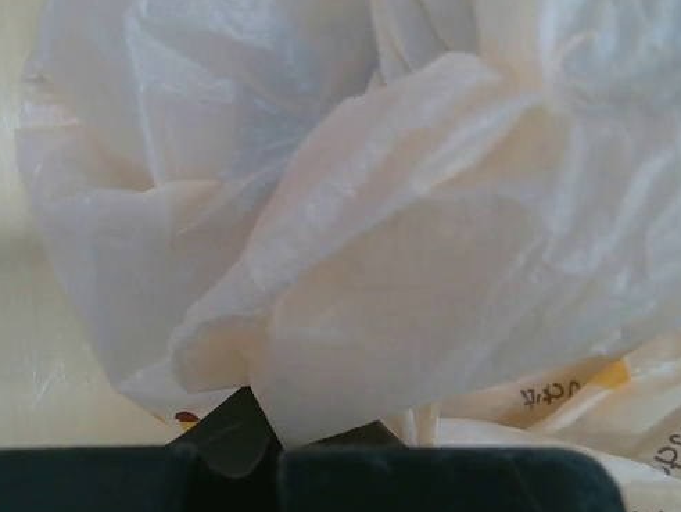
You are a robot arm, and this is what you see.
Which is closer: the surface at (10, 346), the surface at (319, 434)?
the surface at (319, 434)
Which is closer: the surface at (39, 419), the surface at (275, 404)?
the surface at (275, 404)
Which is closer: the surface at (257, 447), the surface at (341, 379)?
the surface at (257, 447)
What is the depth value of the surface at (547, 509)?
3.1 cm
